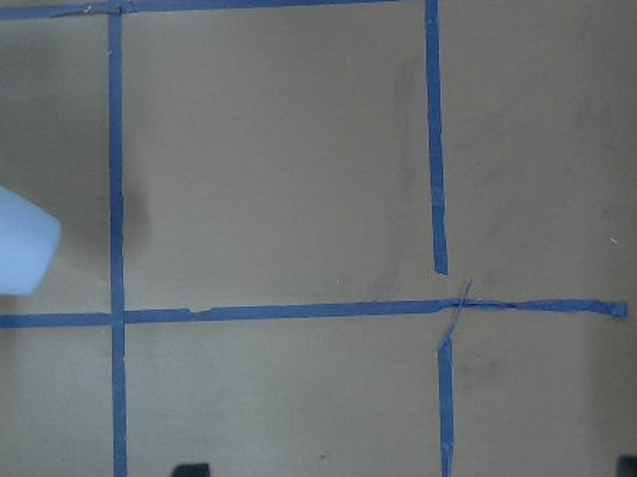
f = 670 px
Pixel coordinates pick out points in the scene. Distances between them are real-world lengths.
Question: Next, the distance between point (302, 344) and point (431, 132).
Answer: 18.7 cm

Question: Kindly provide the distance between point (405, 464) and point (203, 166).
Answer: 27.0 cm

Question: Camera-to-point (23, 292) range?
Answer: 45.9 cm

